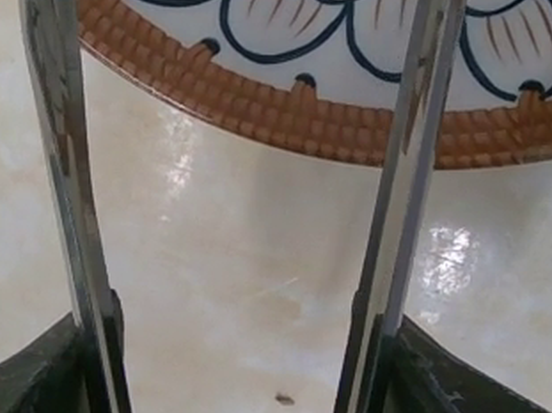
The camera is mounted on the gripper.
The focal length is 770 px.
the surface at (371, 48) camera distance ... 5.9 inches
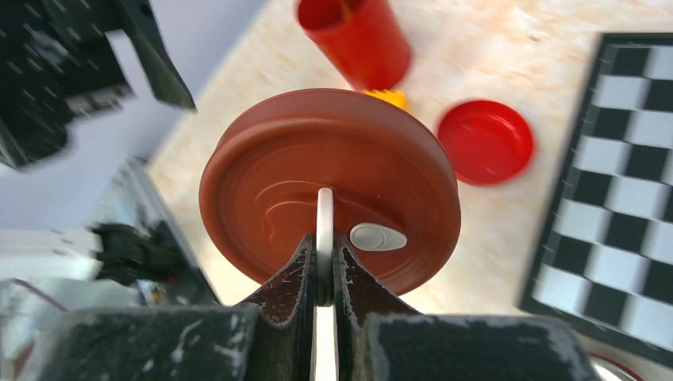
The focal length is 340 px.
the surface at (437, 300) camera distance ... 15.9 inches
